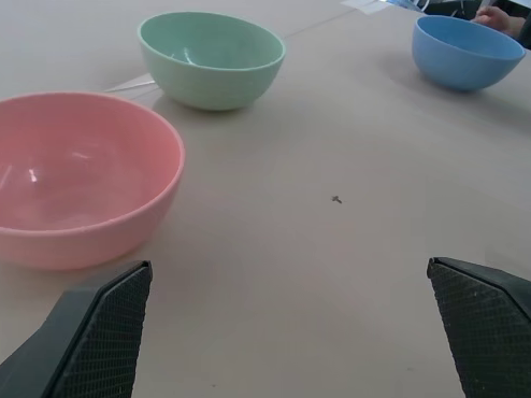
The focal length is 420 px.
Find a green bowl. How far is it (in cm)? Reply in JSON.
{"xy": [239, 52], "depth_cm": 41.8}
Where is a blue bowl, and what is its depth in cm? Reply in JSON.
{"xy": [459, 54], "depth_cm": 45.8}
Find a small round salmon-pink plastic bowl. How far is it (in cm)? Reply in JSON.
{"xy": [60, 181], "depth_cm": 27.9}
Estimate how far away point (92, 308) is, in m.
0.07
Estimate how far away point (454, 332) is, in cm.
9.3
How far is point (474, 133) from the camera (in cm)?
45.1
